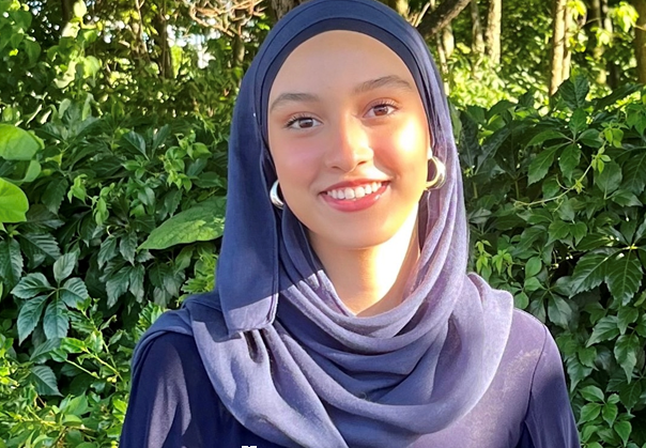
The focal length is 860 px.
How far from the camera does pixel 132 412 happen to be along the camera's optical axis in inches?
52.0

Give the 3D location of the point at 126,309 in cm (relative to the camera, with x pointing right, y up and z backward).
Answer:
(-67, -29, -295)

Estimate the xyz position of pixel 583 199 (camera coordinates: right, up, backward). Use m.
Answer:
(0.81, 0.08, -2.68)

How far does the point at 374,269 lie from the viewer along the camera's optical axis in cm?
139

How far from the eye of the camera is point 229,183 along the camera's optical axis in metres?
1.40

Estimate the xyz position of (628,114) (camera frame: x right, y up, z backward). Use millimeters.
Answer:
(949, 339, -2686)

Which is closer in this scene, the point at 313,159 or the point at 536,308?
the point at 313,159

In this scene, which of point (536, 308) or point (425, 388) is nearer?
point (425, 388)

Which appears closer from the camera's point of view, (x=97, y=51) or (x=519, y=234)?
(x=519, y=234)

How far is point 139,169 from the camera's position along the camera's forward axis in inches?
116

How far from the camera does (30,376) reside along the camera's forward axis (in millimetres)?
2773

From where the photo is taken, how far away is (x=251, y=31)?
6227mm

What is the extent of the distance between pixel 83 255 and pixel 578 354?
5.54 feet

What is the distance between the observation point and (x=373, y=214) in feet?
4.21

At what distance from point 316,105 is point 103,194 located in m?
1.80

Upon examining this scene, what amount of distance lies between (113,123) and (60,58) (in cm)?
51

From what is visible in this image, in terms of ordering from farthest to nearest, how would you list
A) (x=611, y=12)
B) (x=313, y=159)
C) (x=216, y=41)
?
(x=611, y=12) → (x=216, y=41) → (x=313, y=159)

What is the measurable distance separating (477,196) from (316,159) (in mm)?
1668

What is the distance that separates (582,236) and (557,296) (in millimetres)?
203

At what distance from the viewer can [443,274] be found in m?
1.39

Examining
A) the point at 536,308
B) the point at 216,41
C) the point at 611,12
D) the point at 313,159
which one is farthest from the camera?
the point at 611,12

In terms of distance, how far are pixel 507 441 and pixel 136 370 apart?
60 centimetres

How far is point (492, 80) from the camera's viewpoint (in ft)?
30.8
